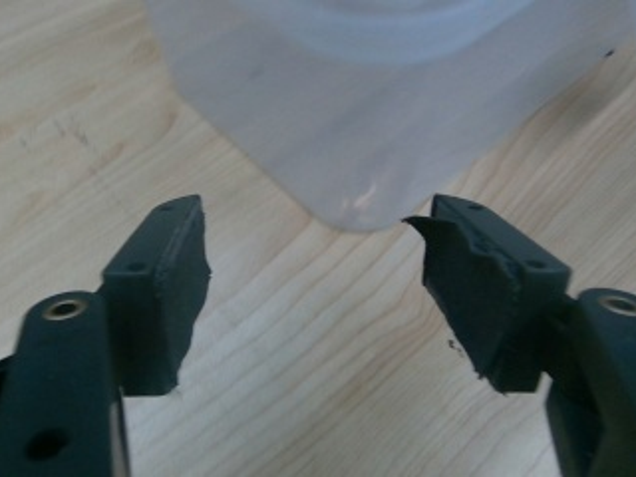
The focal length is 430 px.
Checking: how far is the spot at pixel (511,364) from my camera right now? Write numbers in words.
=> eight centimetres
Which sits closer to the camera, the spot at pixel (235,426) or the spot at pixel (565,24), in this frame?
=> the spot at pixel (235,426)
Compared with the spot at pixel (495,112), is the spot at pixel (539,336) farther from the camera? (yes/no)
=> no
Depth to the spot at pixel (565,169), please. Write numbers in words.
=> twenty-two centimetres
